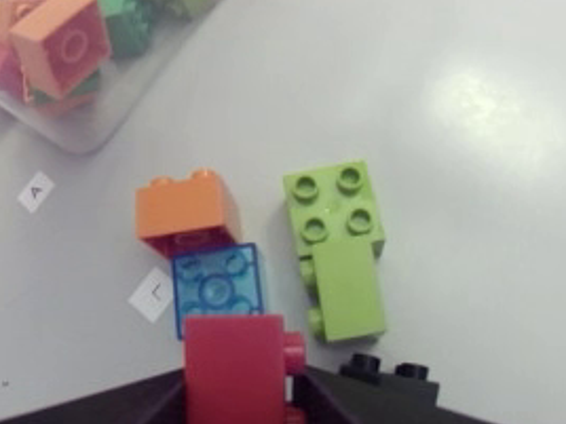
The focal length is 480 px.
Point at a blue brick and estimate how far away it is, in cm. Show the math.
Location: (216, 275)
Edge pixels: (176, 297), (257, 284)
Size in pixels = √((257 − 176)² + (297 − 284)²) = 82 px
Physical size ≈ 2.9 cm
Distance from the camera = focal length × physical size ÷ size in pixels = 480 × 2.9 ÷ 82 = 17.0 cm
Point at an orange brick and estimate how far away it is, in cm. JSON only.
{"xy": [184, 209], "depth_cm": 16.3}
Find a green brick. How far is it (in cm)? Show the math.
Location: (330, 193)
Edge pixels: (290, 222), (377, 206)
Size in pixels = √((377 − 290)² + (222 − 206)²) = 88 px
Physical size ≈ 3.1 cm
Distance from the camera = focal length × physical size ÷ size in pixels = 480 × 3.1 ÷ 88 = 16.9 cm
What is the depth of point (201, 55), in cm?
21.9
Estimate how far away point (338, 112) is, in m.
0.196
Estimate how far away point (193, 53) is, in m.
0.221
